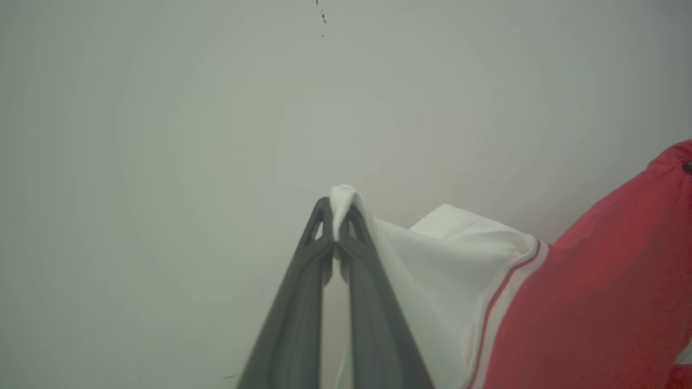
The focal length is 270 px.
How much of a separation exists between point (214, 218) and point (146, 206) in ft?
0.23

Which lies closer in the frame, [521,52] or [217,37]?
[217,37]

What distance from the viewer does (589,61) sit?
1.205ft

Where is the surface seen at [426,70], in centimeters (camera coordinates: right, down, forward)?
(9.8, -14.2, 32.3)

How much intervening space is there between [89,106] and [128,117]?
1.71 inches

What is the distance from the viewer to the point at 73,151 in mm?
269

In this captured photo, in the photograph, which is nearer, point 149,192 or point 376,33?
point 149,192

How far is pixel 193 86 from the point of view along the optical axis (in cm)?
29.2

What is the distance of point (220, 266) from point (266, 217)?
0.08 m

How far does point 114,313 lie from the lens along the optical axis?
27.4cm

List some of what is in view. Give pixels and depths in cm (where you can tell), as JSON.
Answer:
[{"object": "garment", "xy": [594, 292]}, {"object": "plain pale wall", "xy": [161, 135], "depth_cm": 28.5}]

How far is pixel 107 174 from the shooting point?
0.27 meters

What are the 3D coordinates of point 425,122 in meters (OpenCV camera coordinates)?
(0.098, -0.079, 0.328)

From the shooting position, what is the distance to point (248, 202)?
28.3 centimetres

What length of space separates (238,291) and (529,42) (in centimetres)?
49.6

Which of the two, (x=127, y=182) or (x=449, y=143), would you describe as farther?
(x=449, y=143)

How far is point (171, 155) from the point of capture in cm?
28.3

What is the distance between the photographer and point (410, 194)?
318mm
